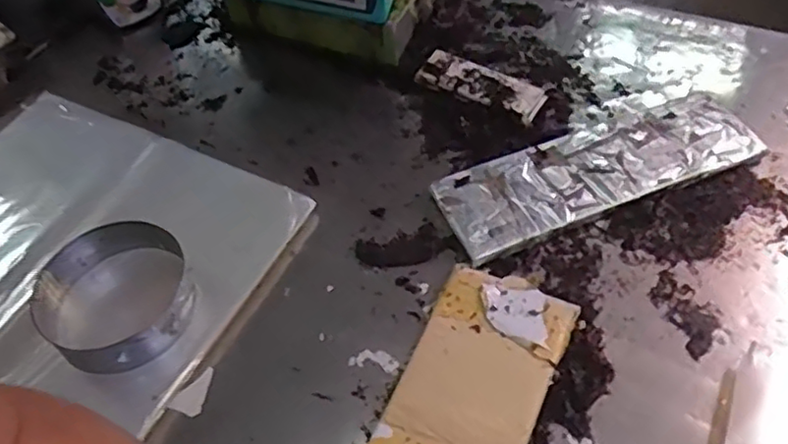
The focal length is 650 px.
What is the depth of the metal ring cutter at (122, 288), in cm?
81.9
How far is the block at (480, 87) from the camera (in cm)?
102.1
